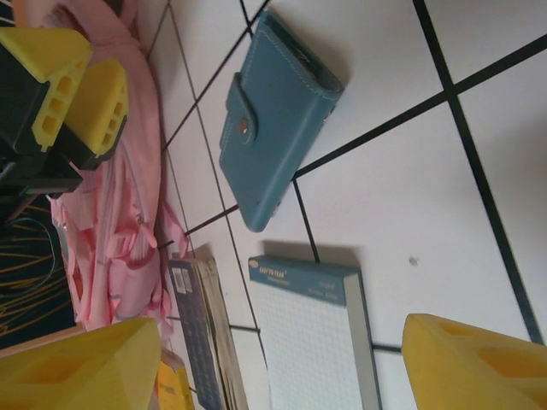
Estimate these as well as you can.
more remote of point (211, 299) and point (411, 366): point (211, 299)
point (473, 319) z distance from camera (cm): 13
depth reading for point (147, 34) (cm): 36
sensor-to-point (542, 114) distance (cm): 10
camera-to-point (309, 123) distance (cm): 16
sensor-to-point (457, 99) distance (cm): 12
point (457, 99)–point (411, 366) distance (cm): 9
